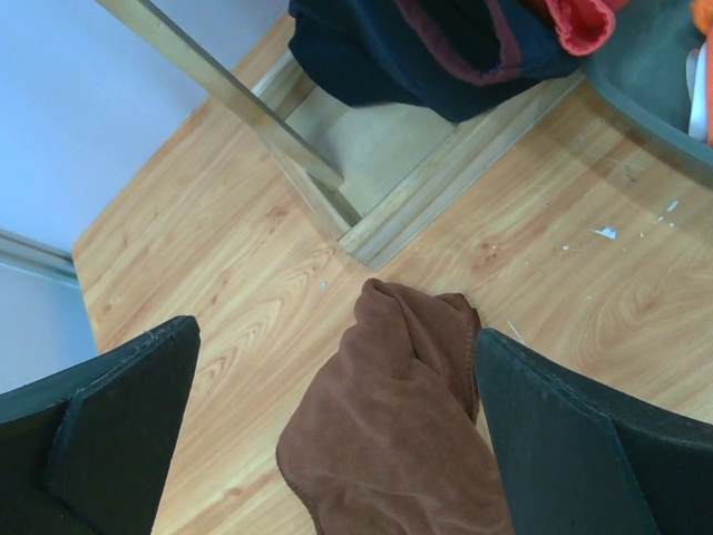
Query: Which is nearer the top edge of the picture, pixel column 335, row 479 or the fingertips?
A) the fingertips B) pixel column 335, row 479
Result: A) the fingertips
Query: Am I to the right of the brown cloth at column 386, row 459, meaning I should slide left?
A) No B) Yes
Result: A) No
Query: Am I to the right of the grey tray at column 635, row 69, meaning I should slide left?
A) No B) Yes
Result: A) No
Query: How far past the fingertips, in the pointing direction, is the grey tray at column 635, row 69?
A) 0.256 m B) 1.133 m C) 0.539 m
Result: A) 0.256 m
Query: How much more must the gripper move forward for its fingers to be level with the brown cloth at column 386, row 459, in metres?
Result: 0.027 m.
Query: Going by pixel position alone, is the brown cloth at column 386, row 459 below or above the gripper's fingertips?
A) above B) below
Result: B) below
